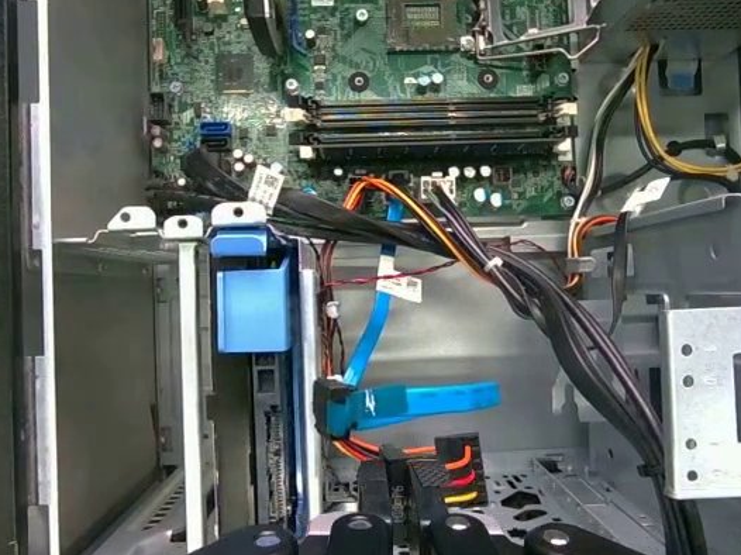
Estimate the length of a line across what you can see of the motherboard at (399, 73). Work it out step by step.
True span ≈ 24.6 cm
Opposite edges: (151, 73), (572, 73)
Span in the image = 572 - 151 = 421 px
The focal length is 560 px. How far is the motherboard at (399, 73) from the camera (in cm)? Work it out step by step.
Distance from the camera = focal length · true span / span in the image = 560 · 24.6 / 421 = 32.7 cm
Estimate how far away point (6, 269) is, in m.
0.162
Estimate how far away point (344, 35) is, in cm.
32.6
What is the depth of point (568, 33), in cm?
30.7
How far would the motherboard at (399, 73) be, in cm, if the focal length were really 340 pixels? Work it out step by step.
Distance from the camera = focal length · true span / span in the image = 340 · 24.6 / 421 = 19.9 cm
